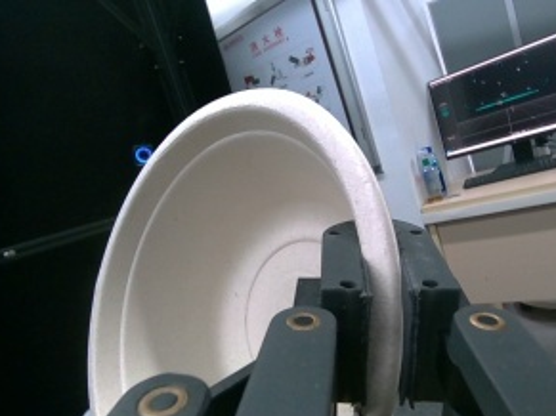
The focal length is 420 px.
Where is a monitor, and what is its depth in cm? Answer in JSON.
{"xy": [518, 96], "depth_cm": 163.5}
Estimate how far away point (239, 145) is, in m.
0.181
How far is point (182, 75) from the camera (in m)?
1.611
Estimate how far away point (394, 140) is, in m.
1.527
